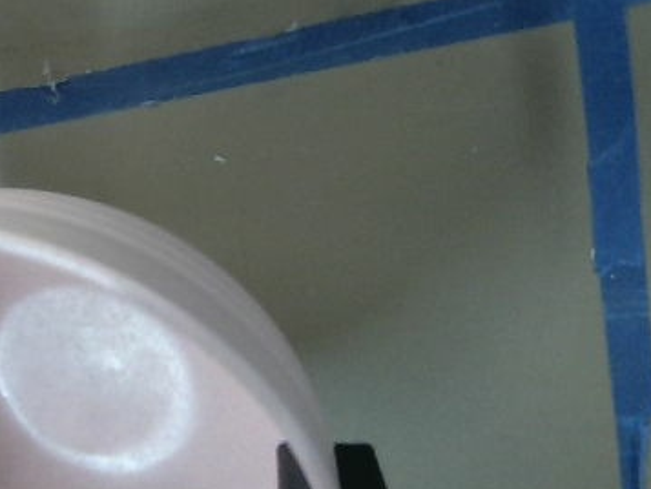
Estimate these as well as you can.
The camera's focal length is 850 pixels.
**Question:** camera to point x=650, y=99 distance pls
I need it in meters. No need to be exact. Leave out the unit.
**Answer:** 0.18

**Question:** How far does the camera sit from point x=433, y=367 in meters? No need to be exact. Leave out the unit.
**Answer:** 0.21

**Question:** Tell me how far into the scene point x=573, y=342 sits, measured from the camera. I need it in meters. No need to be exact. Leave out the unit.
**Answer:** 0.20

**Question:** Report the depth value at point x=484, y=296. I need it in meters. No need to be exact. Leave out the unit.
**Answer:** 0.20

